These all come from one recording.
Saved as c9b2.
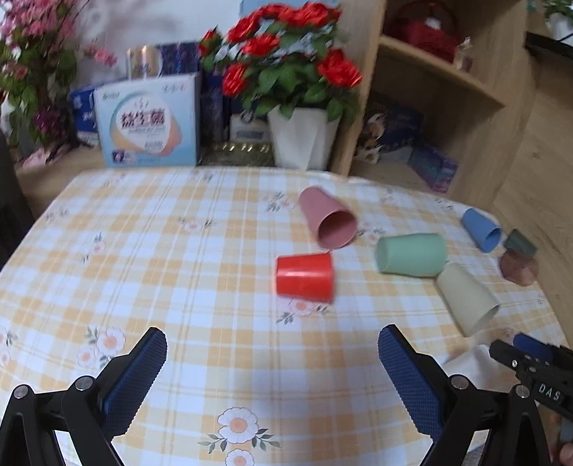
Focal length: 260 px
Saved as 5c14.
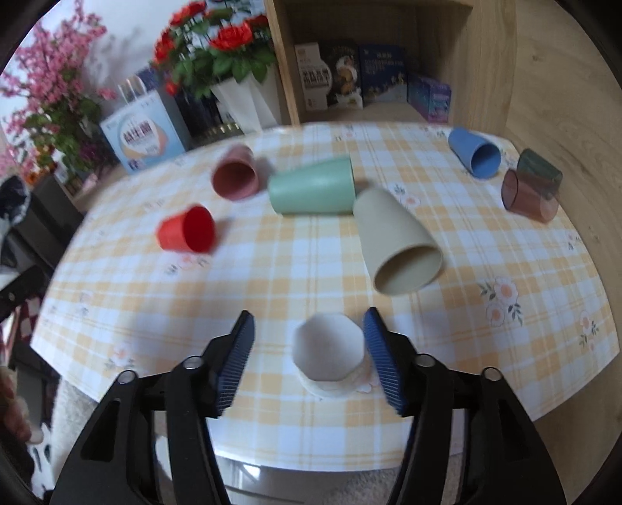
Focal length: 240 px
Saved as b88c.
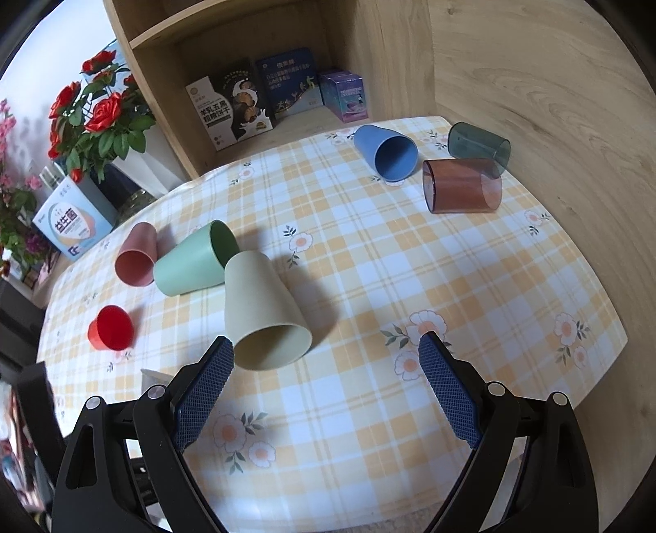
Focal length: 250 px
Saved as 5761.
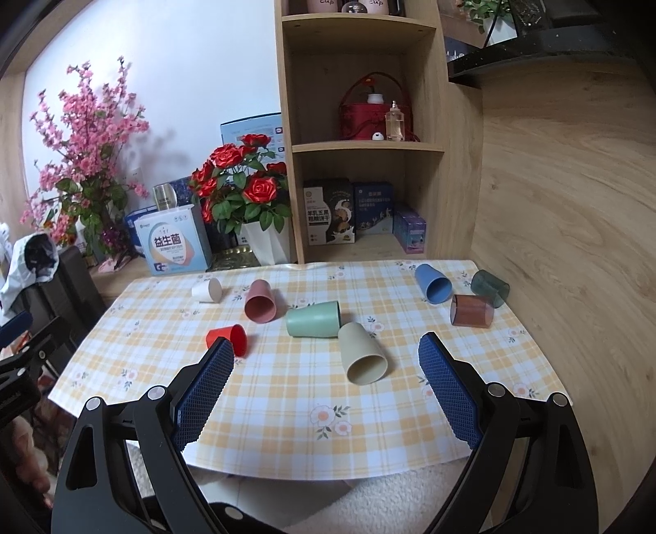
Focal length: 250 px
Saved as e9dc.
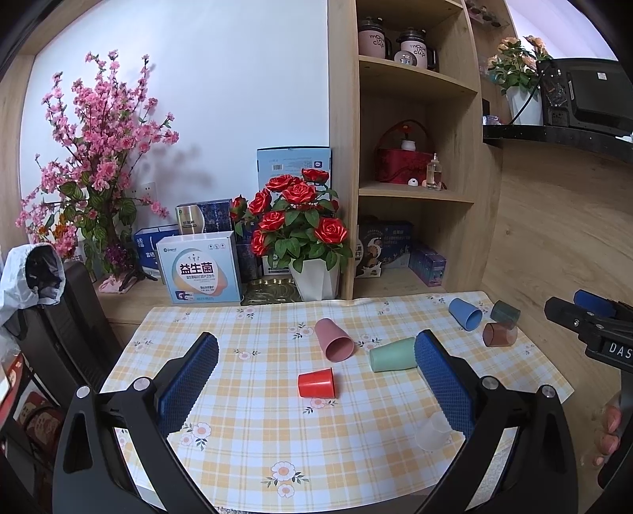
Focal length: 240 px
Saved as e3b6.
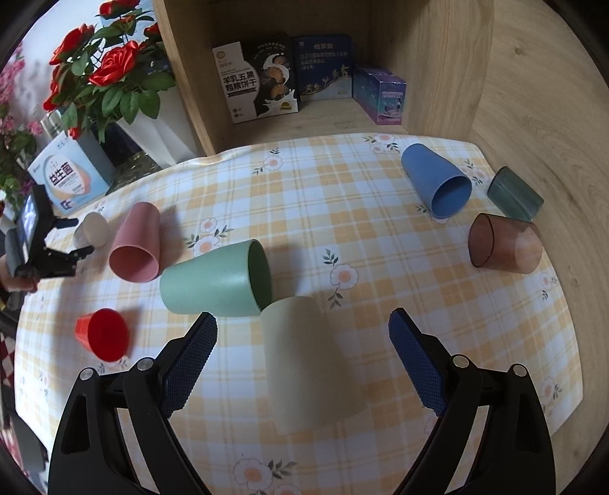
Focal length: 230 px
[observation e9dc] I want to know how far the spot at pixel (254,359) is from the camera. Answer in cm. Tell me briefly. Its depth is about 53.7 centimetres.
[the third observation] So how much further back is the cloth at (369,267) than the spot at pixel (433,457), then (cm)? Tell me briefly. Just about 11.9 centimetres.
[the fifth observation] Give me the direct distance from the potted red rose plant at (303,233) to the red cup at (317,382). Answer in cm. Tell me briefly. Around 35.0 centimetres.
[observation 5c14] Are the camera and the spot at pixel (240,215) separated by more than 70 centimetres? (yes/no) No
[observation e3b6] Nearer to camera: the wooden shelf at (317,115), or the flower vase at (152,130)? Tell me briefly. Looks like the flower vase.
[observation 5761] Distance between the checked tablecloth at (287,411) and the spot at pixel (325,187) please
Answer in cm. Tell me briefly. approx 70.4 centimetres
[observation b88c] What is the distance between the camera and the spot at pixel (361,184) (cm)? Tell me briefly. It's about 35.4 centimetres away.
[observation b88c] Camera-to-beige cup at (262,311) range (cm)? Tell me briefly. 18.6 centimetres from the camera.
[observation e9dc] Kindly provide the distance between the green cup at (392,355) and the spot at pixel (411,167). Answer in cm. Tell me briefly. Roughly 64.8 centimetres.
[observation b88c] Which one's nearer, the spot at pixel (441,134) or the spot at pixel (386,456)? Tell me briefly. The spot at pixel (386,456) sits closer.
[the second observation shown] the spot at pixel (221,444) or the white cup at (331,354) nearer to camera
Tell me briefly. Pretty sure it's the white cup at (331,354).
